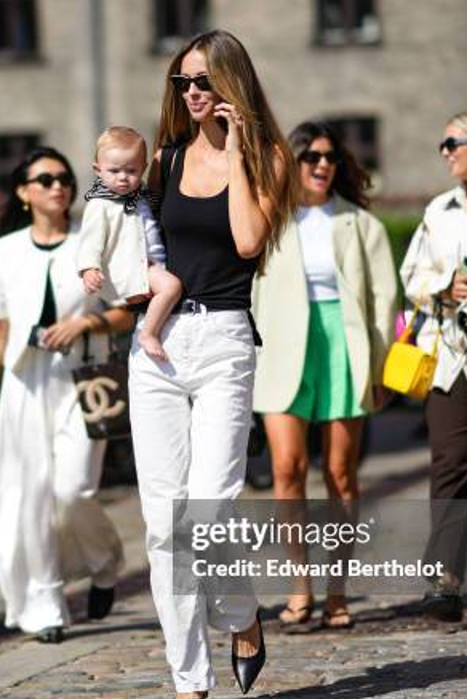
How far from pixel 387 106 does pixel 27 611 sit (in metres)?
61.3

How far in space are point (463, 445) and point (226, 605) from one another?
3835 mm

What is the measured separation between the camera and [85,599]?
20.7 metres

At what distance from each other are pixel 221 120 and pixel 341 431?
4027 millimetres

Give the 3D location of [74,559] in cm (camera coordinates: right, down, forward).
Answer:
(-63, 83, 1800)

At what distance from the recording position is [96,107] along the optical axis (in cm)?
7948

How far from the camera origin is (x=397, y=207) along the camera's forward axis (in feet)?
198

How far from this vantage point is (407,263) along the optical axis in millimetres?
17313

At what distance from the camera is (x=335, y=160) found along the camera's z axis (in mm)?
17771

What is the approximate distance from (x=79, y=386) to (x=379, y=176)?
61817 mm

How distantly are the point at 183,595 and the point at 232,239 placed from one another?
1069 millimetres

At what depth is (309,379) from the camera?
57.3 feet

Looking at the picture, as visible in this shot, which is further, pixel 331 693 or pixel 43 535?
pixel 43 535

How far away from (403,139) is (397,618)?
61.1 m

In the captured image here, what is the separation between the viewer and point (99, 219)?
13.7 m

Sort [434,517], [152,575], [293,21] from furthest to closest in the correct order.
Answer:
1. [293,21]
2. [434,517]
3. [152,575]

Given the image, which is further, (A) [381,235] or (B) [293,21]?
(B) [293,21]

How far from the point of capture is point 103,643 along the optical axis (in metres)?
17.0

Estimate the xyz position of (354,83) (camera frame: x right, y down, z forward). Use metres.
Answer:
(2.09, -4.60, 78.53)

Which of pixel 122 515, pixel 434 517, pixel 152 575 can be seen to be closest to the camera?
pixel 152 575

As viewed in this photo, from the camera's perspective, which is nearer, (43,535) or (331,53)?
(43,535)

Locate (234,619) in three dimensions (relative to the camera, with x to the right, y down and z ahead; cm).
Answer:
(0, 80, 1335)

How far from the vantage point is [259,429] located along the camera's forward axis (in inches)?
691
